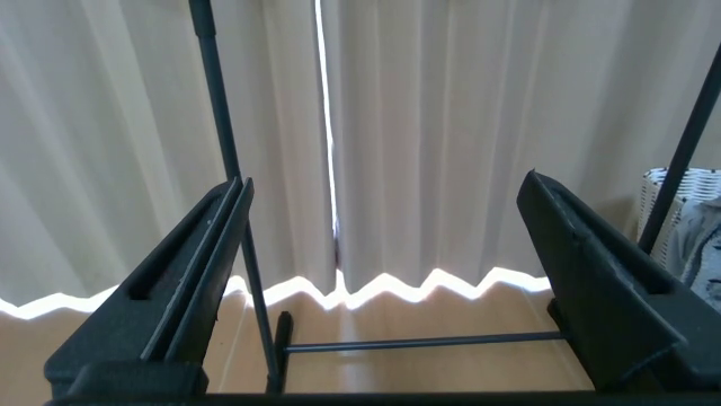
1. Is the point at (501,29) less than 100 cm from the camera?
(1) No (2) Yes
2
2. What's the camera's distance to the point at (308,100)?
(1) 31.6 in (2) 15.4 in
1
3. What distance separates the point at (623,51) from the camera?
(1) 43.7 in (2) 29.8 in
2
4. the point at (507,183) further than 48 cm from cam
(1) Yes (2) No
1
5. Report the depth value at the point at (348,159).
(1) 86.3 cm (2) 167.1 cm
1
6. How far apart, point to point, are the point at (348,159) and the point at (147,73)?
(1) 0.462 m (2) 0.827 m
1
